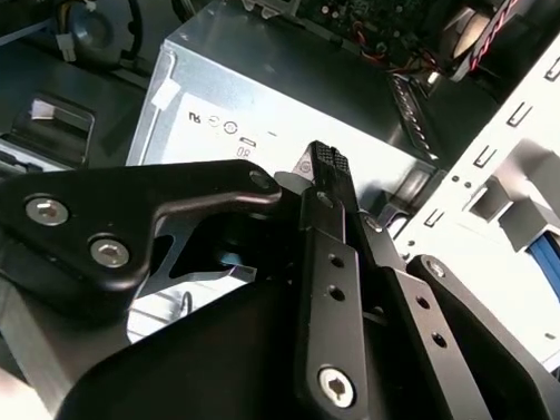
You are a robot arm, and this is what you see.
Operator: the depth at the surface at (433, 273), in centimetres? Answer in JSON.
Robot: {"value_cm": 11.5}
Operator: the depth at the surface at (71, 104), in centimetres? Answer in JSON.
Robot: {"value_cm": 21.3}
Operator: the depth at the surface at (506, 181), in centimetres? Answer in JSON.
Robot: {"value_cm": 38.3}
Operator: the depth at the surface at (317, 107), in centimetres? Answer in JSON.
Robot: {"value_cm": 20.3}
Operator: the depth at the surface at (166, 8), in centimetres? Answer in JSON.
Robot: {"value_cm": 32.0}
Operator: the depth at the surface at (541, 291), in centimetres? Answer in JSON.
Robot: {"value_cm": 46.0}
